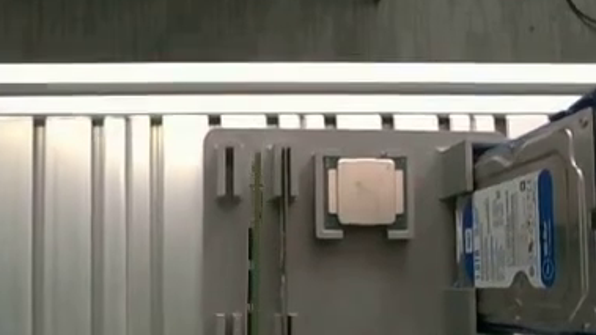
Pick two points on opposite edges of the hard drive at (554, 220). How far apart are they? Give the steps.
True size: about 10.4 cm
Edges: (554, 121), (554, 334)
Size in pixels = 334 - 121 = 213 px
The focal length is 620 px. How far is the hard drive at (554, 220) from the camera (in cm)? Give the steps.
Distance from the camera = focal length * true size / size in pixels = 620 * 10.4 / 213 = 30.3 cm
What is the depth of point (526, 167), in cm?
32.4
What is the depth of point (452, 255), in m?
0.416
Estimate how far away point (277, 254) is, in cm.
41.0
